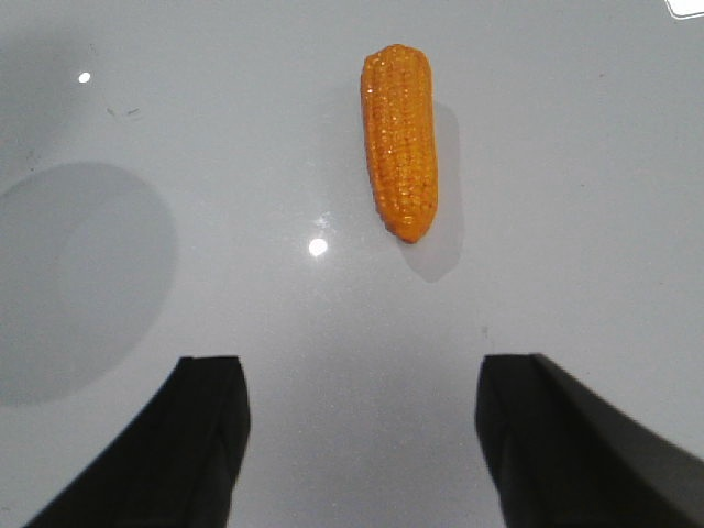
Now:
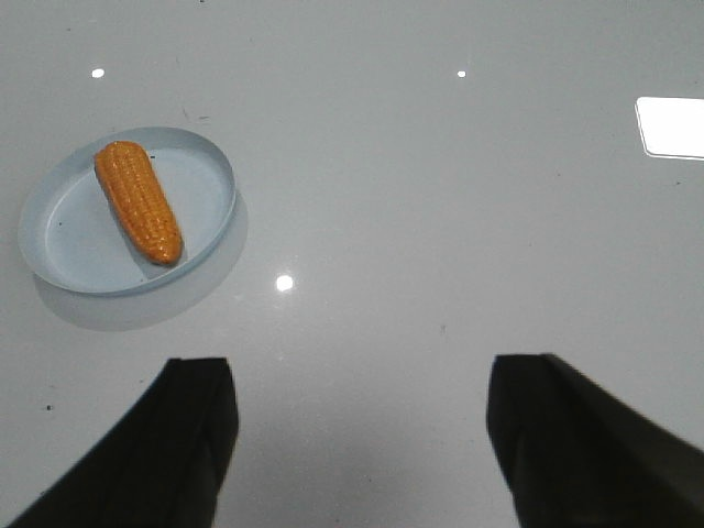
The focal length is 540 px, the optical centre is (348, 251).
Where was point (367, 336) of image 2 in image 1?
[384, 361]
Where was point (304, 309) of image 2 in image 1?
[295, 340]
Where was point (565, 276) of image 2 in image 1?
[639, 221]
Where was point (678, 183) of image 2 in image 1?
out of view
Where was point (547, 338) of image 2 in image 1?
[631, 317]
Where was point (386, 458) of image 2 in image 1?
out of view
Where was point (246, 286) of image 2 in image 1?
[219, 323]
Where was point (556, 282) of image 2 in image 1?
[626, 232]
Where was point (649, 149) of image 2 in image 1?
out of view
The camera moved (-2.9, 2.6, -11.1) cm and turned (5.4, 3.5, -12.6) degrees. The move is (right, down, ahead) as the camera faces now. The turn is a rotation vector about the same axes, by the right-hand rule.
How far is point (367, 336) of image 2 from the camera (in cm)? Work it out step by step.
Same point in image 1: (384, 361)
Lens distortion: small
Without the rotation = (384, 361) rotated by (-5.4, -3.5, 12.6) degrees = (321, 416)
Shift in y = 416 − 336 = 80 px
Pixels from centre = 416 − 251 = 165 px
Depth = (focal length × move down − pixels from centre × move ahead) ÷ shift = (540 × 2.6 − 165 × (-11.1)) ÷ 80 = (1404 − (-1831.5)) ÷ 80 = 3235.5 ÷ 80 = 40.4 cm
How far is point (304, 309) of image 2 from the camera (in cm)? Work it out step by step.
Same point in image 1: (295, 340)
Lens distortion: small
Without the rotation = (295, 340) rotated by (-5.4, -3.5, 12.6) degrees = (236, 376)
Shift in x = 236 − 304 = -68 px
Pixels from centre = 236 − 348 = -112 px
Depth = (focal length × move right − pixels from centre × move ahead) ÷ shift = (540 × (-2.9) − (-112) × (-11.1)) ÷ (-68) = (-1566 − 1243.2) ÷ (-68) = -2809.2 ÷ (-68) = 41.3 cm
